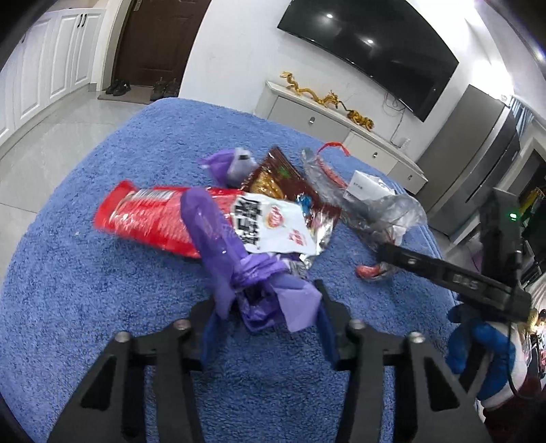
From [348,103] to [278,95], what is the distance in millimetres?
702

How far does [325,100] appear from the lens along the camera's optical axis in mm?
1275

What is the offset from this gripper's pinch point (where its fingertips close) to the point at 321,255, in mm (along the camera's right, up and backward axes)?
(47, 11, -53)

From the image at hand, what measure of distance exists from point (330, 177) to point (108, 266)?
253mm

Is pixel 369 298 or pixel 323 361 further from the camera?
pixel 369 298

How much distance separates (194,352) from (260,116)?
1.40 m

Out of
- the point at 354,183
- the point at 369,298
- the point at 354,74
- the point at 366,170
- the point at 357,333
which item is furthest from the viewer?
the point at 354,74

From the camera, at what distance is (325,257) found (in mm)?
184

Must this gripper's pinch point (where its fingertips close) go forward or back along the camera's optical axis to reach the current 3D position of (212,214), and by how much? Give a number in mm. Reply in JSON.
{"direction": "back", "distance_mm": 34}

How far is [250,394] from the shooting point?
0.09 meters

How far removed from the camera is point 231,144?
251mm

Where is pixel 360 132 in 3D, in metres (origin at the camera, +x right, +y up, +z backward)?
(0.663, 0.721, -1.324)

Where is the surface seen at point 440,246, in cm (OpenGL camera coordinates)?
(186.6, -18.7, -173.0)

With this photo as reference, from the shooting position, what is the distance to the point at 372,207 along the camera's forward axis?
0.661ft

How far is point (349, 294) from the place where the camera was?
167mm

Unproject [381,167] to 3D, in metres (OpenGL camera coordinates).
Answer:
(0.975, 0.548, -1.592)

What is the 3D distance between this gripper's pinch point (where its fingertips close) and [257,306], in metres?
0.03

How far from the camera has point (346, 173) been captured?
13.20 inches

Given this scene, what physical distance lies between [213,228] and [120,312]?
0.247 ft

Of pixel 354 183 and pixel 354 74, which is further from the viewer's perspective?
pixel 354 74

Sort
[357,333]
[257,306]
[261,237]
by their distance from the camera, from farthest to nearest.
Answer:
[261,237] > [257,306] > [357,333]

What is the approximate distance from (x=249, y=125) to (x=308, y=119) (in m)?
1.10

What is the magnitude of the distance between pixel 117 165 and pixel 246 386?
0.687 ft

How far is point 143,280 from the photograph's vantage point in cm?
10.8

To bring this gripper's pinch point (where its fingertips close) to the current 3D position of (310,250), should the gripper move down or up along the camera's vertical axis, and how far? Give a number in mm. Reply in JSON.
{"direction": "up", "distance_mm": 21}

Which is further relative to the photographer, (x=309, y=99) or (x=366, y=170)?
(x=309, y=99)

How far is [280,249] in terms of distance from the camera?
13.1 cm
